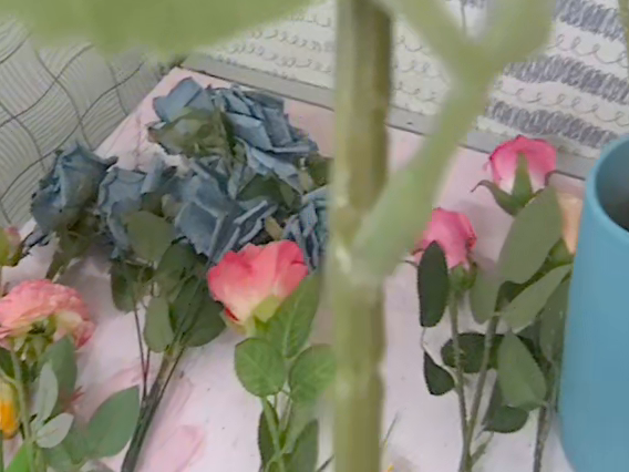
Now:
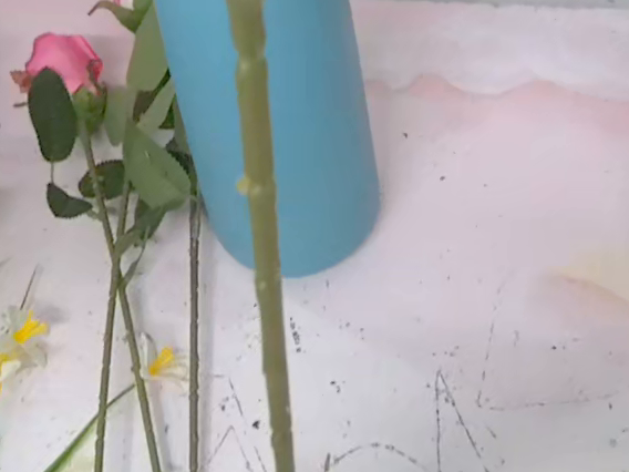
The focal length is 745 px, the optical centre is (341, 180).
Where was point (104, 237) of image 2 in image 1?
[458, 409]
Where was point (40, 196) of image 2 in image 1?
[415, 358]
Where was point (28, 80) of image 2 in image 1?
[419, 248]
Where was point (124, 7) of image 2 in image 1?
[503, 190]
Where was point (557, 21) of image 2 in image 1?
out of view
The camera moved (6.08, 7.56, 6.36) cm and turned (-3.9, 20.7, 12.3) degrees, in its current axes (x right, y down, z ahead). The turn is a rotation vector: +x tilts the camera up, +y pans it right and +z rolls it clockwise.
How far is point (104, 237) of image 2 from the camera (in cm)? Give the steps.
Same point in image 1: (458, 409)
Lens distortion: small, but non-square pixels can throw off triangulation
Depth by eye ≈ 43.2 cm
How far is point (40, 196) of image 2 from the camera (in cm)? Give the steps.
Same point in image 1: (415, 358)
Lens distortion: small, but non-square pixels can throw off triangulation
Depth by eye ≈ 46.7 cm
